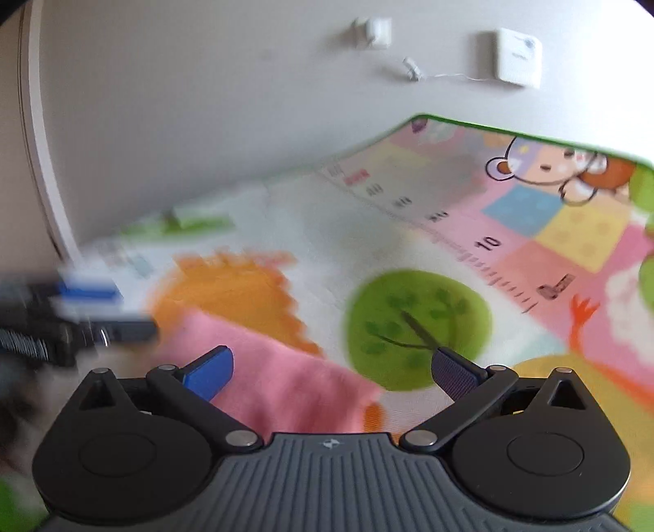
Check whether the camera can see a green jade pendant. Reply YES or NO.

NO.

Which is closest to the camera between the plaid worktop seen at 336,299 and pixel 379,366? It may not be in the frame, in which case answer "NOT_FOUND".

NOT_FOUND

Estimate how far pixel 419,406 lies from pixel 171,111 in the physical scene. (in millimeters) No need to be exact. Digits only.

992

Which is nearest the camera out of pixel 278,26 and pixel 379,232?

pixel 379,232

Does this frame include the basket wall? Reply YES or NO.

NO.

